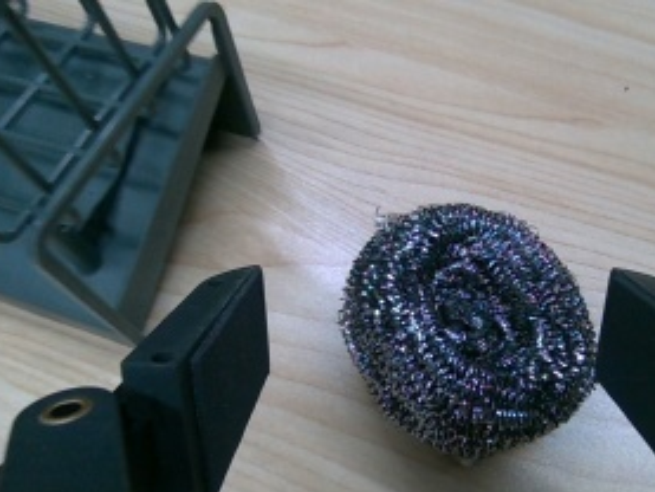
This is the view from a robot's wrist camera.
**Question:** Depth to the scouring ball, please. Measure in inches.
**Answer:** 5.0 in.

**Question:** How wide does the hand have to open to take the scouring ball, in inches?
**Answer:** 2.4 in.

